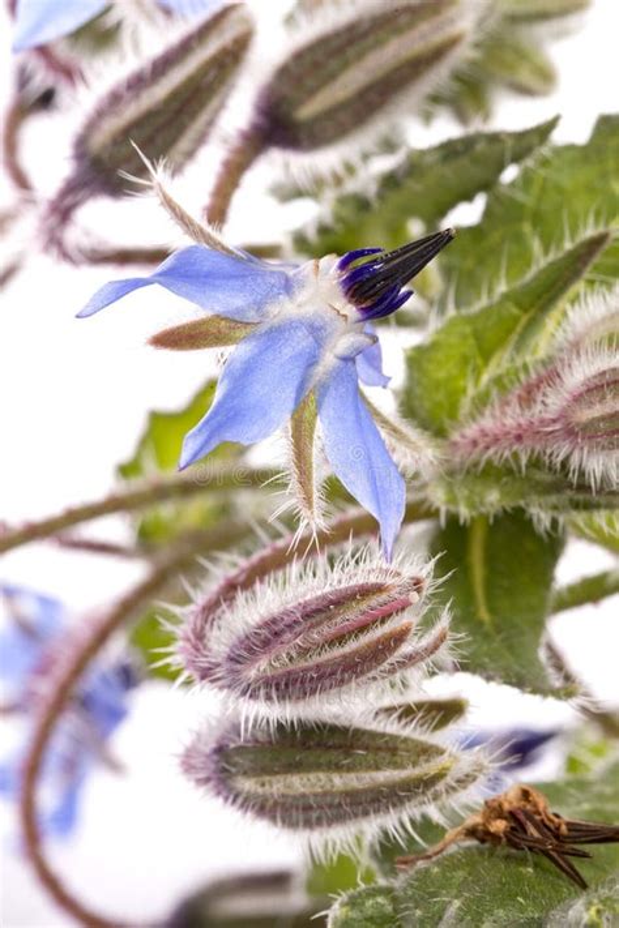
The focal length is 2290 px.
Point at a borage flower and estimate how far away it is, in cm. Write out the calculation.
Pixel: (294, 355)
Opposite edges: (192, 246), (404, 507)
Size in the image = √((404 - 192)² + (507 - 246)²) = 336 px
Real size ≈ 1.9 cm
Depth = focal length × real size / size in the image = 2290 × 1.9 / 336 = 12.9 cm
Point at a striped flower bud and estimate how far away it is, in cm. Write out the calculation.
Pixel: (331, 775)
Opposite edges: (182, 765), (477, 781)
Size in the image = √((477 - 182)² + (781 - 765)²) = 295 px
Real size ≈ 1.7 cm
Depth = focal length × real size / size in the image = 2290 × 1.7 / 295 = 13.2 cm
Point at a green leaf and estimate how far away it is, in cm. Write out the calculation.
Pixel: (421, 189)
Opposite edges: (301, 249), (554, 122)
Size in the image = √((554 - 301)² + (249 - 122)²) = 283 px
Real size ≈ 2.1 cm
Depth = focal length × real size / size in the image = 2290 × 2.1 / 283 = 17.0 cm
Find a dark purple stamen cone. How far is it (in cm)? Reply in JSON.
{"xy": [387, 273], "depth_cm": 12.8}
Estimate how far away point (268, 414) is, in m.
0.12
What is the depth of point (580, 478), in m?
0.13
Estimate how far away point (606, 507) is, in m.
0.14
